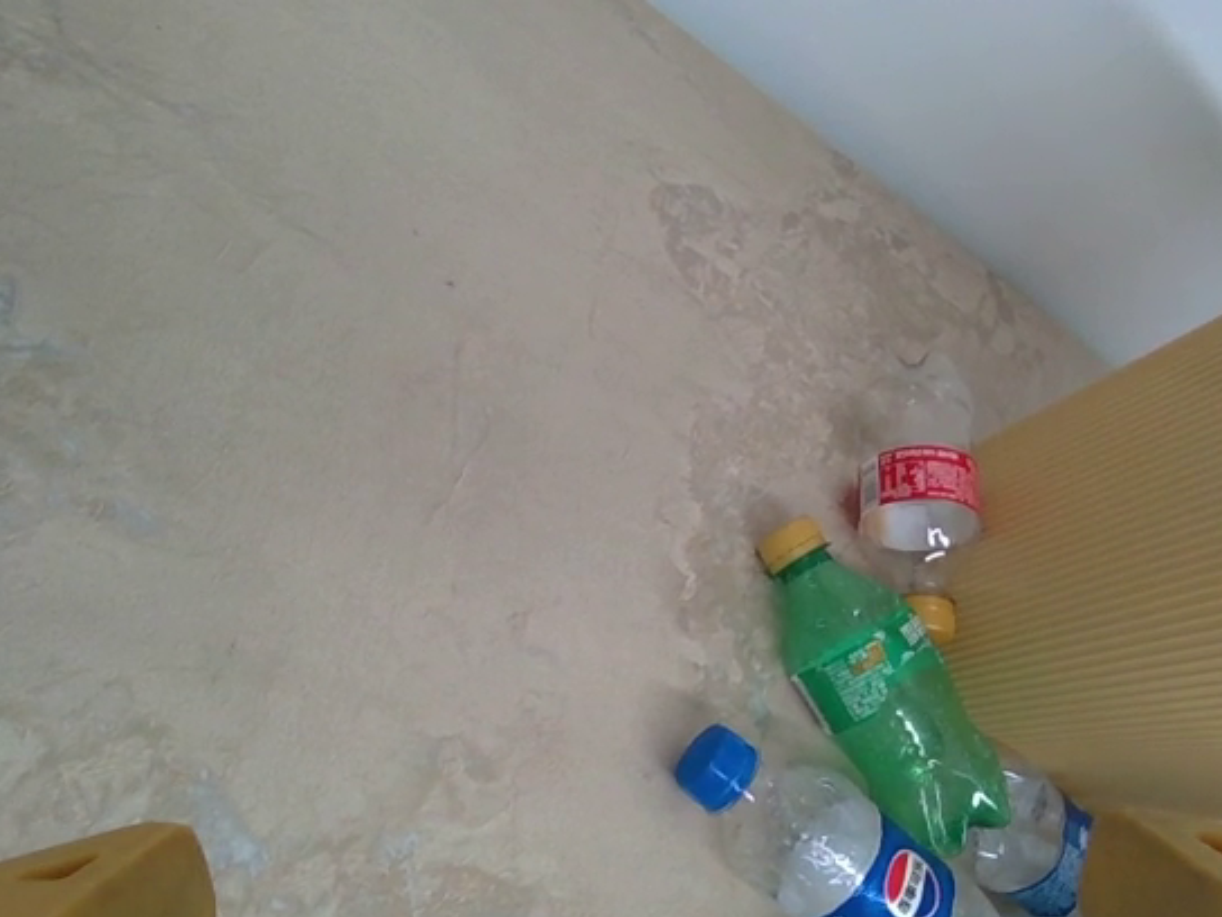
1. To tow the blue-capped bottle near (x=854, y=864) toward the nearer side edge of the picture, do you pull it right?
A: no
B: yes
B
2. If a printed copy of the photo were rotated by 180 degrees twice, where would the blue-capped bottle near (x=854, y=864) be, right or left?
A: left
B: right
B
